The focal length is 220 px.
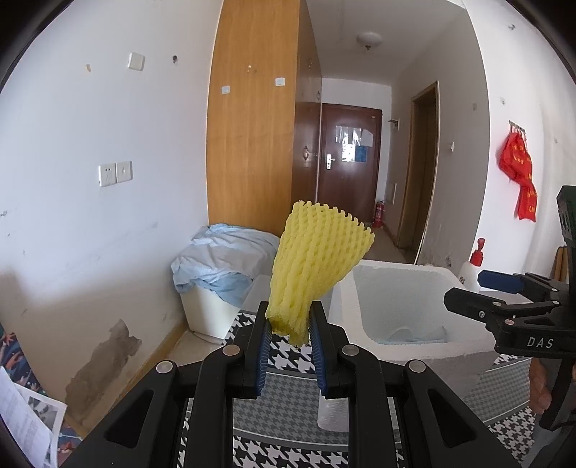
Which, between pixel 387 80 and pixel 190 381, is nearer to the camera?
pixel 190 381

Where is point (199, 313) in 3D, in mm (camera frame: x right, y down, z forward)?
(-520, 364, 1169)

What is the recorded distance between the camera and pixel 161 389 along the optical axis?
0.171 feet

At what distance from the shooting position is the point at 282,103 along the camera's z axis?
3.609 ft

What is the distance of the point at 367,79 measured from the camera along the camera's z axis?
2657 millimetres

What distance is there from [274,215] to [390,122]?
284.1cm

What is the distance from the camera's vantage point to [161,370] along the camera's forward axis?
2.39 inches

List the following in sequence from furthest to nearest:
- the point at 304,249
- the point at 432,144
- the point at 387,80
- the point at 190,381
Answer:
1. the point at 387,80
2. the point at 432,144
3. the point at 304,249
4. the point at 190,381

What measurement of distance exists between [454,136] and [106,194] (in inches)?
88.54

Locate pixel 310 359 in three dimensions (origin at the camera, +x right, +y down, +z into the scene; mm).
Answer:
(34, 172, 319)

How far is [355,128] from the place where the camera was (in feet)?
10.292

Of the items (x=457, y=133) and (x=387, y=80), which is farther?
(x=387, y=80)

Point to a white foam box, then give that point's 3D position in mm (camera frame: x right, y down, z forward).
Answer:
(403,356), at (85, 79, 135)

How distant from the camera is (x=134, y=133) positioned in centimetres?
68.0

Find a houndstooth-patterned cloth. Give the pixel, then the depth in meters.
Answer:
(288, 364), 0.309 meters

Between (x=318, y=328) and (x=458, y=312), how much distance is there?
0.121 m

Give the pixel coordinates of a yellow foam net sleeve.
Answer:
(317,261)

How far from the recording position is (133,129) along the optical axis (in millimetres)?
666

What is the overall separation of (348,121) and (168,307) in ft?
11.736

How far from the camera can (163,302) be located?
1.057 metres
